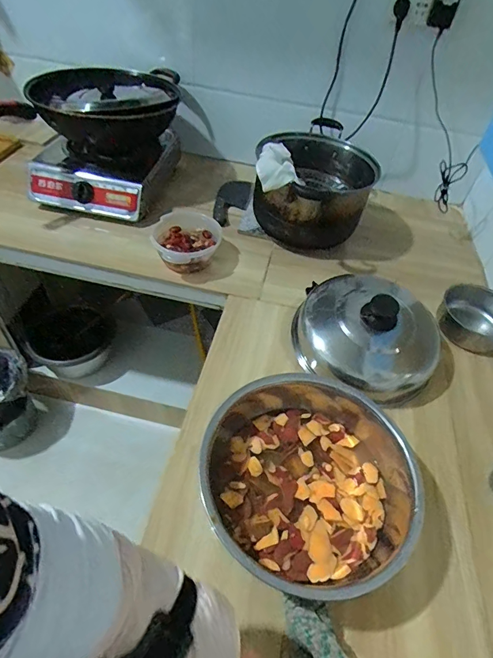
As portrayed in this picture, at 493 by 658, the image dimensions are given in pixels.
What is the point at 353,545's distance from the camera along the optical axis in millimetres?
506

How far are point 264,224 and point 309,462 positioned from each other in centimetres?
56.4

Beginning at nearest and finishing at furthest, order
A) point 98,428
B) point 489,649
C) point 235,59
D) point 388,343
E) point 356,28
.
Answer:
point 489,649
point 388,343
point 356,28
point 235,59
point 98,428

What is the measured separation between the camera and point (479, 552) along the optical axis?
1.814ft

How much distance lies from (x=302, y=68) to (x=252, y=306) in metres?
1.020

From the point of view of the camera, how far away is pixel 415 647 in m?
0.470

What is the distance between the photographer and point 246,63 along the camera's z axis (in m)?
1.192

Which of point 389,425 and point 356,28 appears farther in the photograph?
point 356,28

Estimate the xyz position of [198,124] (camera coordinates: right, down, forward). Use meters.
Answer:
(-0.130, -0.559, 1.080)

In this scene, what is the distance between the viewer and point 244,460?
1.865 feet

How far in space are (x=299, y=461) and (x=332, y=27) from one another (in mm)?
1451

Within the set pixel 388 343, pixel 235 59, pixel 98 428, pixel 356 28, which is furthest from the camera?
pixel 98 428

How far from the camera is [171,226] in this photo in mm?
854

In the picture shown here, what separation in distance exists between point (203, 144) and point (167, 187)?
0.216 metres

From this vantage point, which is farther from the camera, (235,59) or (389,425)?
(235,59)

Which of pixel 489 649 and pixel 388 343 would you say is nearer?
pixel 489 649

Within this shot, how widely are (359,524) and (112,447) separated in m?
1.009

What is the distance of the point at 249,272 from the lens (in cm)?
87.0

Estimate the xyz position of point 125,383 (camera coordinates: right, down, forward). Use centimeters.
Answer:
(-40.0, 18.0, 130.1)

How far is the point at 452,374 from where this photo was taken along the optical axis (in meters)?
0.735

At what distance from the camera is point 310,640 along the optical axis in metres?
0.430

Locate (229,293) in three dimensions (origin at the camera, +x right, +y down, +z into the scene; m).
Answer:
(-0.036, -0.074, 0.828)

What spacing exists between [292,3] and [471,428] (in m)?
1.307
